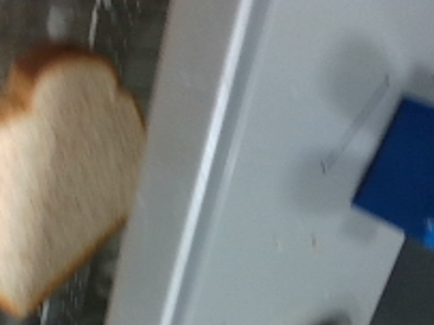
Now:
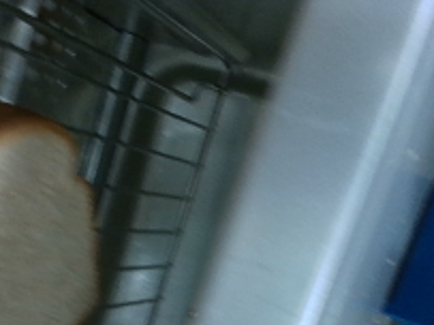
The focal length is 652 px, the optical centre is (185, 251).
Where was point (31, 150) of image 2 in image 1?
[80, 79]
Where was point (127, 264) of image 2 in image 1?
hidden
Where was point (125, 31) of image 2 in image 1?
out of view
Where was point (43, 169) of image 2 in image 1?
[93, 91]
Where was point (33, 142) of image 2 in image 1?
[80, 73]
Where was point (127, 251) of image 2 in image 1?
hidden
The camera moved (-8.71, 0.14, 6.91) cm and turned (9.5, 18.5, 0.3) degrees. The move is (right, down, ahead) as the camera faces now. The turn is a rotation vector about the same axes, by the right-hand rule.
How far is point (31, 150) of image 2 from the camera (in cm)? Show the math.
Match in image 1: (80, 79)
Lens distortion: small
Without the rotation = (80, 79) rotated by (-9.5, -18.5, -0.3) degrees = (-150, 180)
Disparity in x = -150 - 31 = -181 px
Pixels from centre = -150 - 185 = -335 px
Depth = (focal length × move right - pixels from centre × move ahead) / disparity = (652 × (-8.71) - (-335) × 6.91) / (-181) = (-5678.92 - (-2314.85)) / (-181) = -3364.07 / (-181) = 18.6 cm
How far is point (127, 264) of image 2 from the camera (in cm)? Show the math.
Match in image 1: hidden, so can't triangulate
Estimated depth ≈ 37.1 cm
